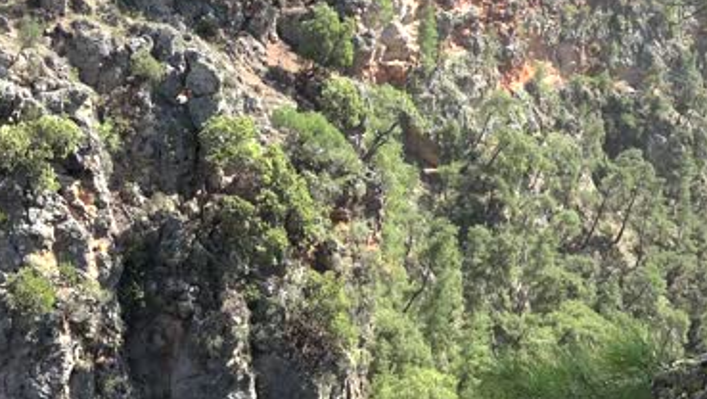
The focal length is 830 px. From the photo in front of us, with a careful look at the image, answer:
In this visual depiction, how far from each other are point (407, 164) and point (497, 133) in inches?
287

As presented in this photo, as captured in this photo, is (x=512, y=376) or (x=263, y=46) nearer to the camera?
(x=512, y=376)

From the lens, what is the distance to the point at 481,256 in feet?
134

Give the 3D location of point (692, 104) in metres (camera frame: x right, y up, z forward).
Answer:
(26.95, 7.58, 68.88)

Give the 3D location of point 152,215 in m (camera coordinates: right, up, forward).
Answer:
(-5.30, -0.43, 21.54)

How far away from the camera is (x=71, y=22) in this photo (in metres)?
22.6

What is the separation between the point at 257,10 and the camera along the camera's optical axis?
29.8 metres

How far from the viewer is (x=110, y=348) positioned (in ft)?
64.1

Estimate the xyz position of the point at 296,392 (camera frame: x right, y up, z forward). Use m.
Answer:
(-1.58, -5.26, 22.65)

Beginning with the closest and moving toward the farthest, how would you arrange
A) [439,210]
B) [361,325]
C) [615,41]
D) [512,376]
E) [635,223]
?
[512,376] < [361,325] < [439,210] < [635,223] < [615,41]

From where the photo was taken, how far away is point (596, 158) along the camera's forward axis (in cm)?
6025

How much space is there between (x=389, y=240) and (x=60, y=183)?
15.8 metres

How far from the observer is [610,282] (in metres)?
47.6

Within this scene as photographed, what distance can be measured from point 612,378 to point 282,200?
63.1 feet

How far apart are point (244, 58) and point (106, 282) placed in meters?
11.2

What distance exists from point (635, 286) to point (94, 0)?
36.0 m

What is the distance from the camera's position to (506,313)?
40746 millimetres

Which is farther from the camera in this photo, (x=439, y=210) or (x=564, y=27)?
(x=564, y=27)

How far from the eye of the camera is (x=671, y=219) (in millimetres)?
58855

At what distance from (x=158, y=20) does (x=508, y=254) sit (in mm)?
22488

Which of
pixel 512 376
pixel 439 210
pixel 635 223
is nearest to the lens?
pixel 512 376

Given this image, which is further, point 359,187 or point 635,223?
point 635,223

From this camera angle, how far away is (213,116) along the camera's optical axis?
23166 mm
